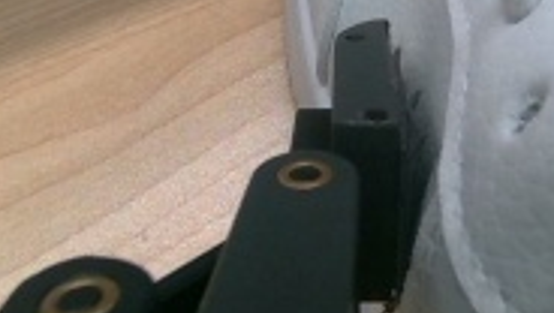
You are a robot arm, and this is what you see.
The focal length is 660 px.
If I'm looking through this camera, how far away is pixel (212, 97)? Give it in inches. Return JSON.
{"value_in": 6.4}

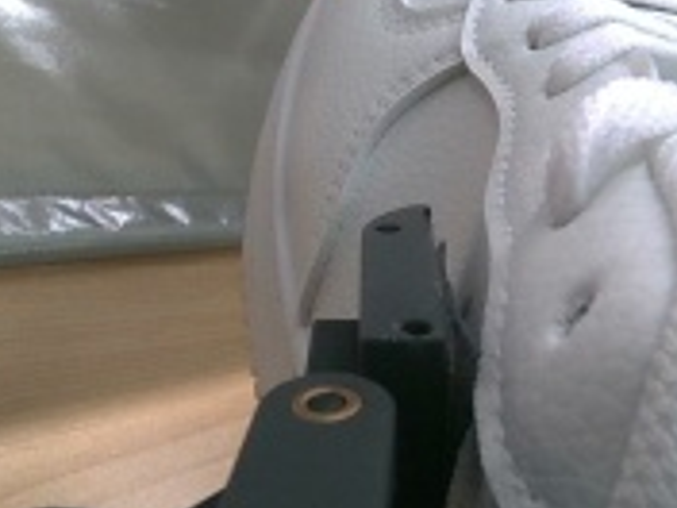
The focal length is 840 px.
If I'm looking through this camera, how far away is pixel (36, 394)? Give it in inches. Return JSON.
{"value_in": 9.7}

